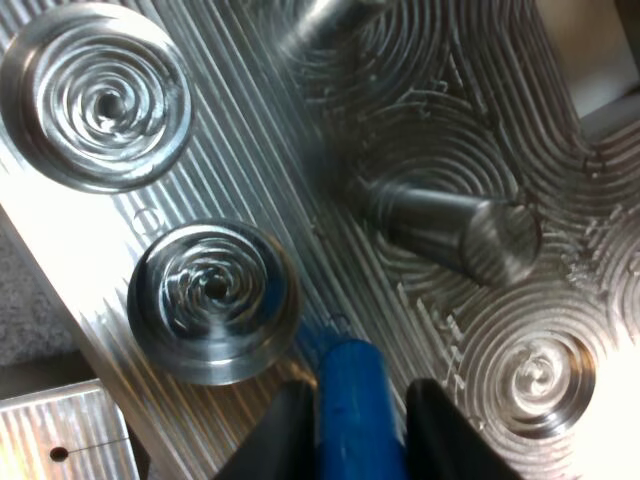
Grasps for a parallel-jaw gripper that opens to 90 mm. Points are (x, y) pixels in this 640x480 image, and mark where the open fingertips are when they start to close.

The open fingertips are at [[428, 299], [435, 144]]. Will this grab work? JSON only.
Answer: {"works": true}

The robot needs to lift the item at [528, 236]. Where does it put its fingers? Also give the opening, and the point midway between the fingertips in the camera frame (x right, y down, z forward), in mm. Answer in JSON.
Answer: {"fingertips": [[412, 303], [469, 143]], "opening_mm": 39, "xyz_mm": [26, -6, 140]}

